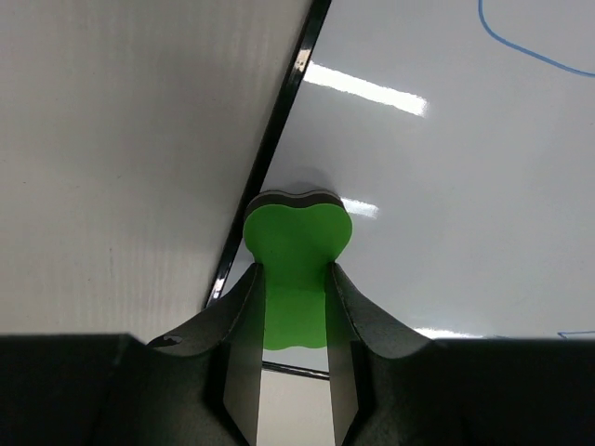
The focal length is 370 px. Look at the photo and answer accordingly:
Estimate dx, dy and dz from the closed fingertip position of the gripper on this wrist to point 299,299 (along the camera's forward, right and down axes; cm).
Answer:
(0.4, 0.2, 1.3)

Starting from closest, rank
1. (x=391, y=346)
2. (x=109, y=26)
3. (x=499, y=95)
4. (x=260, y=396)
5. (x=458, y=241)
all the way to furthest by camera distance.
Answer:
(x=391, y=346) → (x=109, y=26) → (x=499, y=95) → (x=458, y=241) → (x=260, y=396)

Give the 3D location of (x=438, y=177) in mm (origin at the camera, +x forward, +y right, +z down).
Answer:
(157, 60, -22)

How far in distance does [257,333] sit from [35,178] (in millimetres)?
109

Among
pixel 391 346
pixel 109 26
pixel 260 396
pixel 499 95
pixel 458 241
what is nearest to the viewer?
pixel 391 346

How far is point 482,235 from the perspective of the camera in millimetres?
173

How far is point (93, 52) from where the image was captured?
0.404 ft

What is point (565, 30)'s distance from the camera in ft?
0.436

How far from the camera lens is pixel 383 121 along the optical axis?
0.144 meters

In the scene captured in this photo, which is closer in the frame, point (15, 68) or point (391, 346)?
point (391, 346)

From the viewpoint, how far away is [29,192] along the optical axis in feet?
0.469

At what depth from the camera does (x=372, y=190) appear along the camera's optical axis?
6.19 inches

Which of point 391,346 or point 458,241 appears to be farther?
point 458,241

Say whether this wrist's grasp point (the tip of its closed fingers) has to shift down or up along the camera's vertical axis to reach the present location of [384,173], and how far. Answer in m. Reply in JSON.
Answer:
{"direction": "up", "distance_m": 0.041}

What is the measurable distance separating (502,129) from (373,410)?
0.135 m

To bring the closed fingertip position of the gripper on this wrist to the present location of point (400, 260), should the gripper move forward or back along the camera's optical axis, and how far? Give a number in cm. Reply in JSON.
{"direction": "forward", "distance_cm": 2.6}

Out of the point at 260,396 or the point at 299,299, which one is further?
the point at 260,396

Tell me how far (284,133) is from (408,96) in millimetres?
49

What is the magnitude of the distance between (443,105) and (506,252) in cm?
8.3

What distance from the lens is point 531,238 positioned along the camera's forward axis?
0.175 m

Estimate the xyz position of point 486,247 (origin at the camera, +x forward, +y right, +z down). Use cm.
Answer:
(17.6, 9.1, 0.9)

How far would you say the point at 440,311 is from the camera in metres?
0.193

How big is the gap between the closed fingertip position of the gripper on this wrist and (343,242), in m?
0.023

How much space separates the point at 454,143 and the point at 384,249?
55 mm

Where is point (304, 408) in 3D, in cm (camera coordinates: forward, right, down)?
(22.0, 0.3, 10.9)

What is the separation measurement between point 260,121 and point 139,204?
0.199 feet

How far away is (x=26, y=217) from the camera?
0.148 m
